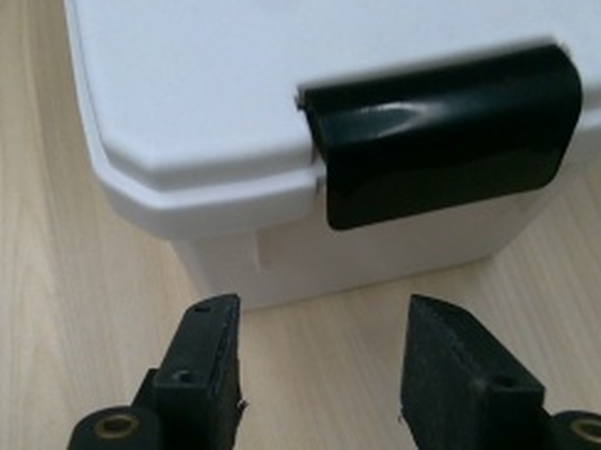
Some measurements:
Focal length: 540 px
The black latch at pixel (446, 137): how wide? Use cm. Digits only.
3.6
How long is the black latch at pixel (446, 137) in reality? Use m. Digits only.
0.066
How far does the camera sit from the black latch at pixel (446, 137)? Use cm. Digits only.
13.3
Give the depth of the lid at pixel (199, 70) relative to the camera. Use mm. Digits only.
137
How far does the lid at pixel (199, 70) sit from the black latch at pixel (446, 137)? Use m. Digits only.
0.065
